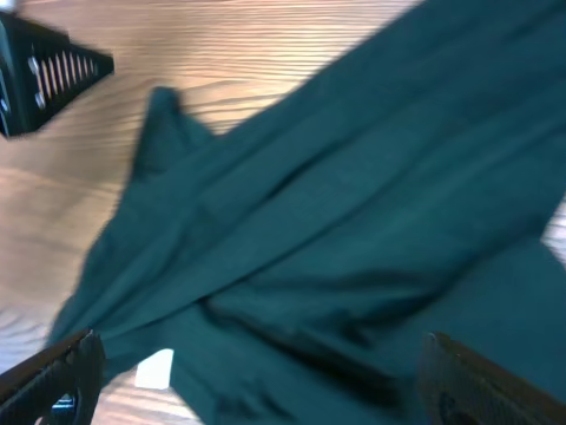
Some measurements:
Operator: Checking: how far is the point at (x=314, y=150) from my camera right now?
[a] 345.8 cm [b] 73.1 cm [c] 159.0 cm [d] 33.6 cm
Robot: d
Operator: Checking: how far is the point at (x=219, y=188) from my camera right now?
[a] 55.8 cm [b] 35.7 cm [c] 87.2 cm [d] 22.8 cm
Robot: b
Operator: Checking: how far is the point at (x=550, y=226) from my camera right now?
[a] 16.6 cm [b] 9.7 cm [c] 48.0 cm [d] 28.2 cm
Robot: d
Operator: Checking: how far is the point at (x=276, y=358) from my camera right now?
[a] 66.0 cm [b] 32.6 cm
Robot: b
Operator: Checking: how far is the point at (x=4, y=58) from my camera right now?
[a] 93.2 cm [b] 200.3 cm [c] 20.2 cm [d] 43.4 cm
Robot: c
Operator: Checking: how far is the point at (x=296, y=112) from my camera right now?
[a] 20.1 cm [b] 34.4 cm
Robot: b
